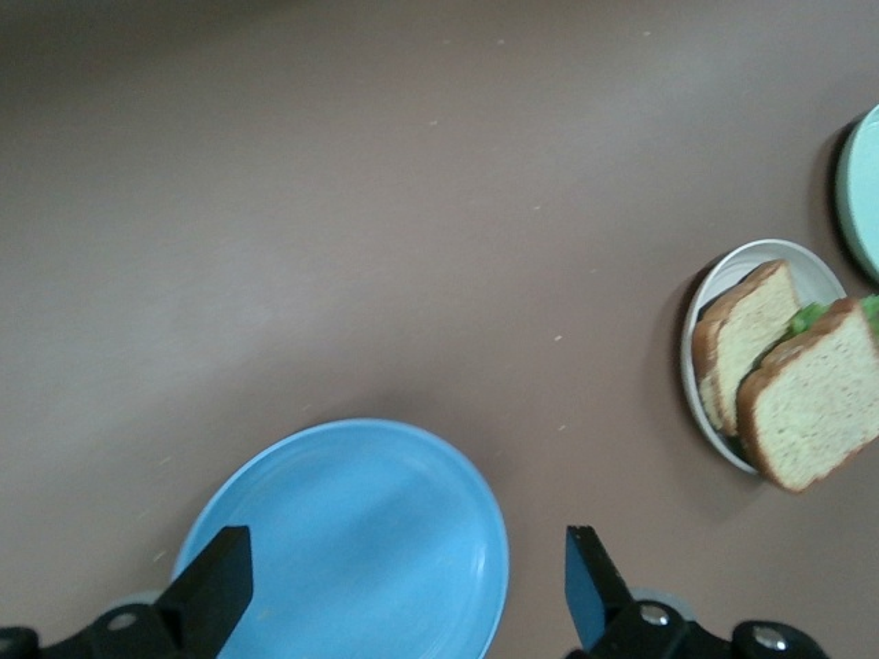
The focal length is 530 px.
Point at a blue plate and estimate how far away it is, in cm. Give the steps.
Pixel: (377, 525)
Opposite edges: (187, 539), (506, 539)
Size in the image = 506 - 187 = 319 px
Physical size: about 19.2 cm
Depth = focal length * physical size / size in the image = 530 * 19.2 / 319 = 31.9 cm
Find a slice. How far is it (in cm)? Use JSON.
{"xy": [746, 321], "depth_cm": 42.2}
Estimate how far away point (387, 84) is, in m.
0.363
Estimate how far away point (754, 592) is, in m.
0.454
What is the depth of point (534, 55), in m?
0.404
